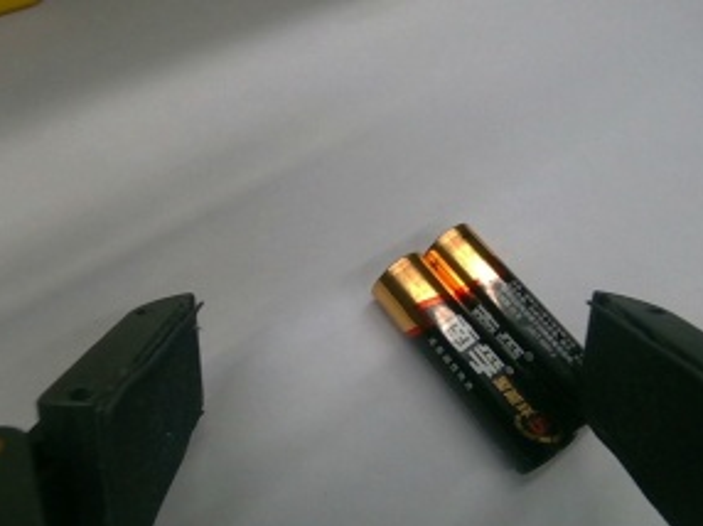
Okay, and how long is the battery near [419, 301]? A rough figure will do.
5 cm.
